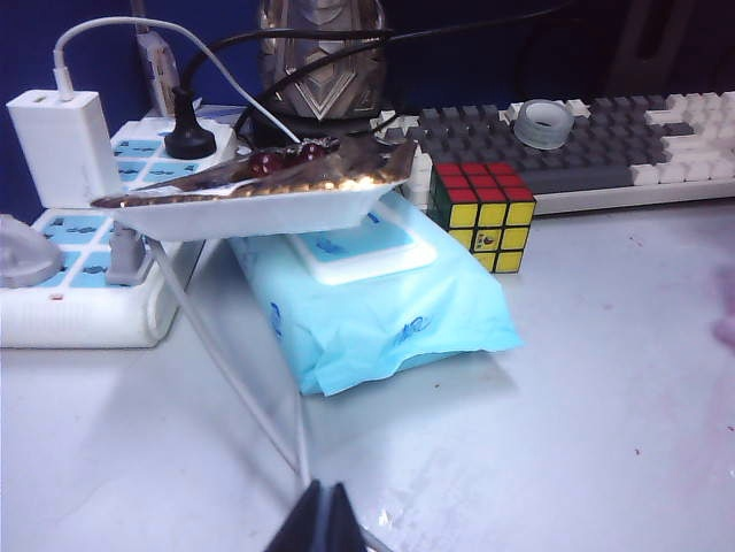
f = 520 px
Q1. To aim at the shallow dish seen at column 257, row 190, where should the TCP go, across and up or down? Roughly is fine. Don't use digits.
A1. left by four centimetres; up by one centimetre

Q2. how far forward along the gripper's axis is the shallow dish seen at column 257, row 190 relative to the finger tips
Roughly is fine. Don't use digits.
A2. fourteen centimetres

